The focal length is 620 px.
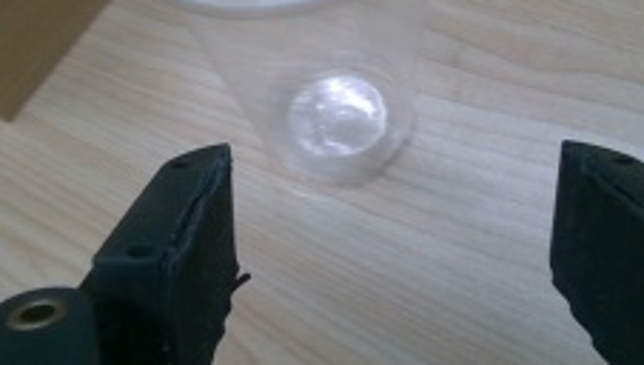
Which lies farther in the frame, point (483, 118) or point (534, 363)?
point (483, 118)

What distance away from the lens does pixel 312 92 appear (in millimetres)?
136

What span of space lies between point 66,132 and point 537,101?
0.16 m

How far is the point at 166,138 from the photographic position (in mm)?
207

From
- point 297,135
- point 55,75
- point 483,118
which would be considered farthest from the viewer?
point 55,75

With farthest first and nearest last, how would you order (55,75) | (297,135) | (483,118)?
1. (55,75)
2. (483,118)
3. (297,135)

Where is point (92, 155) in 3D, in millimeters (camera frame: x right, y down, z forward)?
(-76, -9, 208)

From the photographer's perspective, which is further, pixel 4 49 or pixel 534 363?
pixel 4 49

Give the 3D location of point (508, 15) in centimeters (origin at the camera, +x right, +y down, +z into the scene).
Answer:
(6.5, -5.8, 21.0)

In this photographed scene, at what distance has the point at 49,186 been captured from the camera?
0.20 metres

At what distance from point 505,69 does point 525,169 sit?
1.45 inches

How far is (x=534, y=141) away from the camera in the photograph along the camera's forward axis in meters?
0.19

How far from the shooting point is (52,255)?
0.638 feet

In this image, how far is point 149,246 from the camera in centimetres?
7.1

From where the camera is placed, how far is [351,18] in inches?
4.37

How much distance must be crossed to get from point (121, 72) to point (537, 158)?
146 mm

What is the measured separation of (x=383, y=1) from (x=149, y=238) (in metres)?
0.06

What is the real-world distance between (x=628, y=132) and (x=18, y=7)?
199mm

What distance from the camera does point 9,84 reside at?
8.36 inches

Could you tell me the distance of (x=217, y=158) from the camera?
95 mm

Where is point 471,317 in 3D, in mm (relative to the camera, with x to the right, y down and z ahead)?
(41, 36, 169)

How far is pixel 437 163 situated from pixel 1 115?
149 mm

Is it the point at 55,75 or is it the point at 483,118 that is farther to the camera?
the point at 55,75
